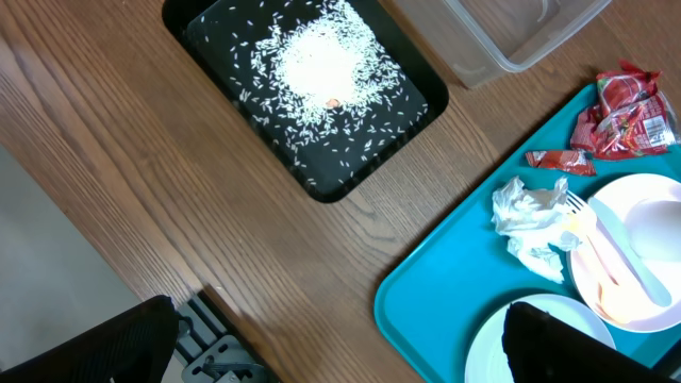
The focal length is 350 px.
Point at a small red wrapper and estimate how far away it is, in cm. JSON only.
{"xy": [568, 161], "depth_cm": 39.2}
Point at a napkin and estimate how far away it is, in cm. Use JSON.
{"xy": [530, 211], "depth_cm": 36.0}
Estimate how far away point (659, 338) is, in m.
0.419
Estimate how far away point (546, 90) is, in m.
0.416
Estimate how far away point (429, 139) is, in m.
0.405
